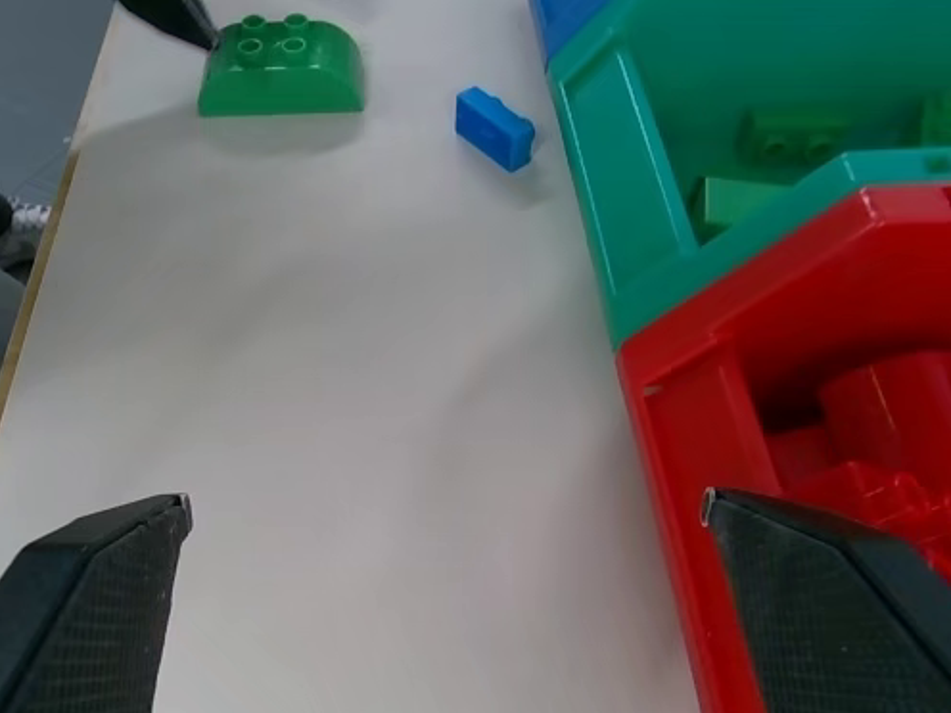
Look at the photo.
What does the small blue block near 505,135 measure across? roughly 0.017 m
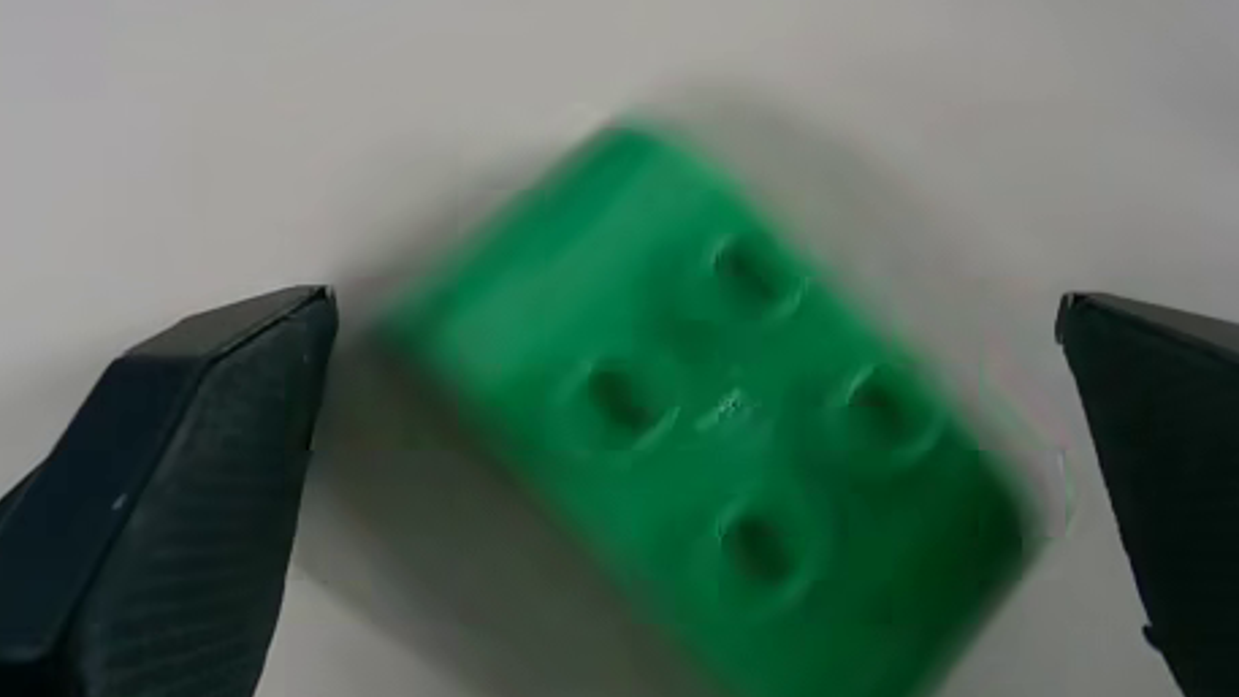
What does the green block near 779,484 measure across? roughly 0.033 m
